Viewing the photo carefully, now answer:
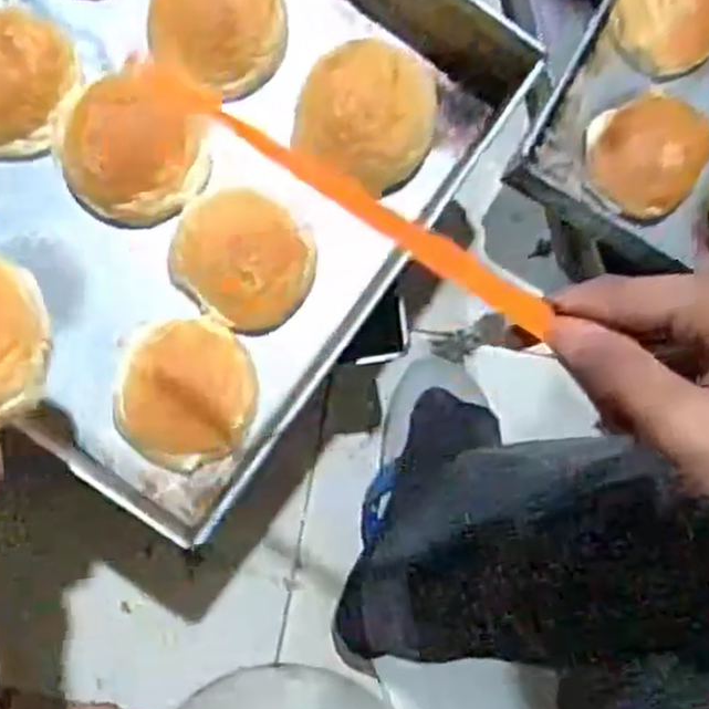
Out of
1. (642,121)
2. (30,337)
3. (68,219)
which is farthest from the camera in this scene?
(642,121)

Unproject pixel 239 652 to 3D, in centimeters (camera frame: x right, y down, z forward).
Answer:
(-10.9, 28.3, 79.5)

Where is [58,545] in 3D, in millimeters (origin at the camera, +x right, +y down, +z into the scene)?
(-287, 186, 795)

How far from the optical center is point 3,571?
78.3 centimetres

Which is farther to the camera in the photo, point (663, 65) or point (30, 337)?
point (663, 65)

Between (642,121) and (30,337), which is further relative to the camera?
(642,121)

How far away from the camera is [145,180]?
630mm

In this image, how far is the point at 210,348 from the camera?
0.629 metres

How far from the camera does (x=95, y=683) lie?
2.511 ft

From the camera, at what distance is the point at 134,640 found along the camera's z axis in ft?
2.550

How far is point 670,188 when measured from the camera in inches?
30.64

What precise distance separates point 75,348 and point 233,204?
183 mm

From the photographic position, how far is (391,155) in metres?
0.648

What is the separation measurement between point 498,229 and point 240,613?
44.2 cm

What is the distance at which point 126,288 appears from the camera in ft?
2.256

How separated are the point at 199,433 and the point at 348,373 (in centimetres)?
21.2

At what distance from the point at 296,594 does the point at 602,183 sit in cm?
45.1

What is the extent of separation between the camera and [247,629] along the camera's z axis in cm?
79.9

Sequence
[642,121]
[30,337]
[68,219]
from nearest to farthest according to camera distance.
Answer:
1. [30,337]
2. [68,219]
3. [642,121]

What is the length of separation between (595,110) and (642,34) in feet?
0.210

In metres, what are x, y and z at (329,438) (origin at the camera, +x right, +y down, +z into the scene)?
(-0.026, 0.081, 0.817)

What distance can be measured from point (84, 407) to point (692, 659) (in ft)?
1.534
